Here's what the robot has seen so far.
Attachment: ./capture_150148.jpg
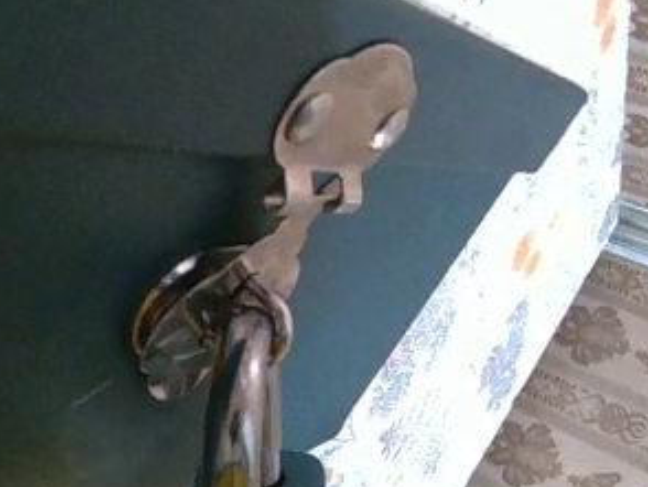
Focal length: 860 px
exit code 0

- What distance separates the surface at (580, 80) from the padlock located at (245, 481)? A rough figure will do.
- Approximately 58cm.
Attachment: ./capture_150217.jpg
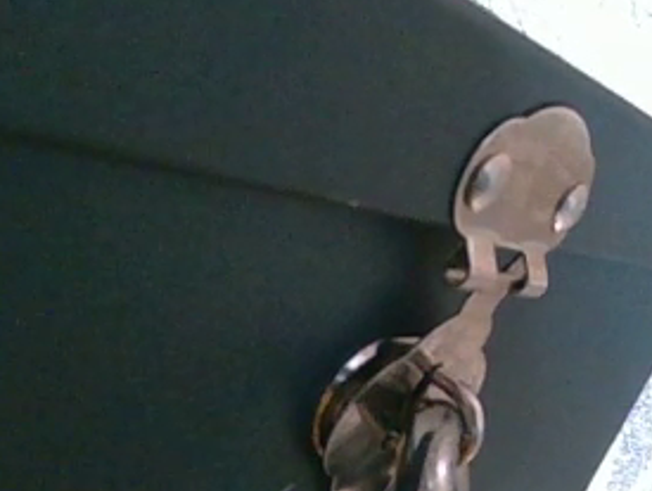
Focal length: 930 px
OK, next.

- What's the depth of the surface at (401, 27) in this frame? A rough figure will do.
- Approximately 7cm.
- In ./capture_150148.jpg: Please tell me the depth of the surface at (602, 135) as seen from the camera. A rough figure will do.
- Approximately 71cm.
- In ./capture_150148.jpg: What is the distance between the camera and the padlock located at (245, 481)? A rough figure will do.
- Approximately 8cm.
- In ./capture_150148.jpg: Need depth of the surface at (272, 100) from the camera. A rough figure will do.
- Approximately 8cm.
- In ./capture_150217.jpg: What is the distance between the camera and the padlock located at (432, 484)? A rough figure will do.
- Approximately 8cm.
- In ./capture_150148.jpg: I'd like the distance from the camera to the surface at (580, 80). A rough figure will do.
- Approximately 61cm.
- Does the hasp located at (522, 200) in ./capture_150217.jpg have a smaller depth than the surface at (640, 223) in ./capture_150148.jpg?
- Yes.
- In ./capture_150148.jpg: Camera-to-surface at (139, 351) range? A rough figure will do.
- Approximately 9cm.
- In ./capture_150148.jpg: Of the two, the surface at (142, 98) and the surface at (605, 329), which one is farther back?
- The surface at (605, 329).
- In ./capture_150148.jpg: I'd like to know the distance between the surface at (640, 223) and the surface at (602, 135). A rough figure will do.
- Approximately 23cm.
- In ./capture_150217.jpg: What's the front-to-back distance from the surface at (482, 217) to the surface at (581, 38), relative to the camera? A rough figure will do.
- Approximately 25cm.
